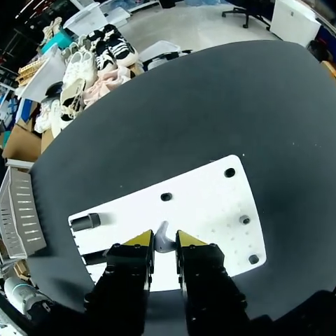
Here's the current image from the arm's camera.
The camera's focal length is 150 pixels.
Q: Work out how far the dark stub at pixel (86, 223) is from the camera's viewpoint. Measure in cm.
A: 18.2 cm
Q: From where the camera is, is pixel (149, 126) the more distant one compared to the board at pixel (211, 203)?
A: yes
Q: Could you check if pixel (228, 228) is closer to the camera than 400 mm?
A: yes
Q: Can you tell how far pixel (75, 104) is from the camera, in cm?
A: 50.8 cm
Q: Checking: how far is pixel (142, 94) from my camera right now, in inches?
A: 8.6 in
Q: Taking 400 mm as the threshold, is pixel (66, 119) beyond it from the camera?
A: yes
